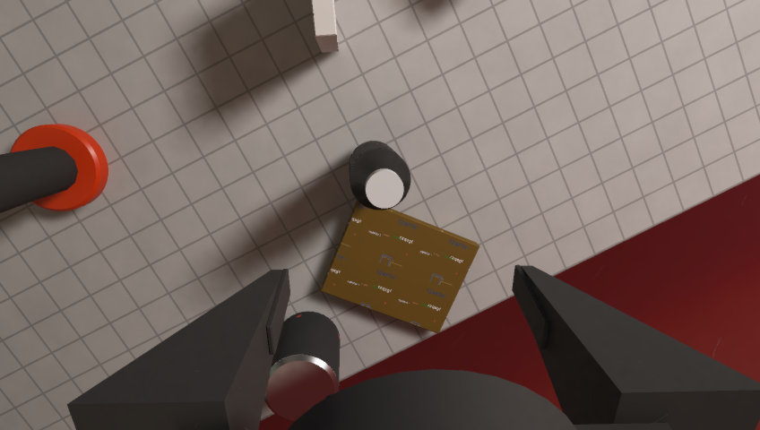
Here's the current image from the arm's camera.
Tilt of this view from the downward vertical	13°
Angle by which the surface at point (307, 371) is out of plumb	90°
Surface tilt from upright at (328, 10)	89°
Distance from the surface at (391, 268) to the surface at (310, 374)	0.15 m
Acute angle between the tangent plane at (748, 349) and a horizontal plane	90°
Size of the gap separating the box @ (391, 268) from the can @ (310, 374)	0.03 m
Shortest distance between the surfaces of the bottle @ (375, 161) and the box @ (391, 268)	0.01 m
